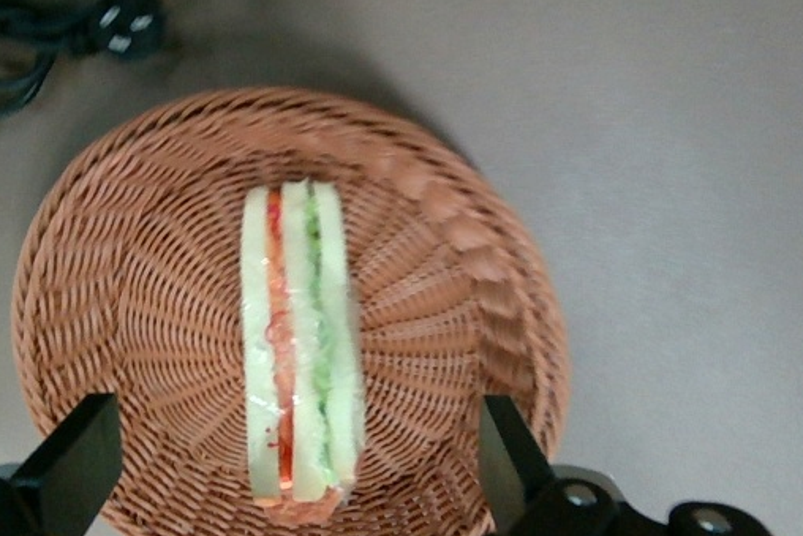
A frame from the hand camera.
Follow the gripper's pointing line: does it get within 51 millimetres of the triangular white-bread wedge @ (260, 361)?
yes
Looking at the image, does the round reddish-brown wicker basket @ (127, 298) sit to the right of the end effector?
no
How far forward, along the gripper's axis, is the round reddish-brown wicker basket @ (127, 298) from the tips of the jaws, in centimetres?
19.8
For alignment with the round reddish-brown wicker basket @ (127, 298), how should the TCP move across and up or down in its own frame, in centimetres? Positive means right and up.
-12.0, -3.5
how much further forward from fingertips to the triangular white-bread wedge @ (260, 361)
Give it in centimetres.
9.8
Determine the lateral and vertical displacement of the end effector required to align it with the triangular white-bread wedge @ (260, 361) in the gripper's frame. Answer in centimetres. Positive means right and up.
-2.6, -3.1
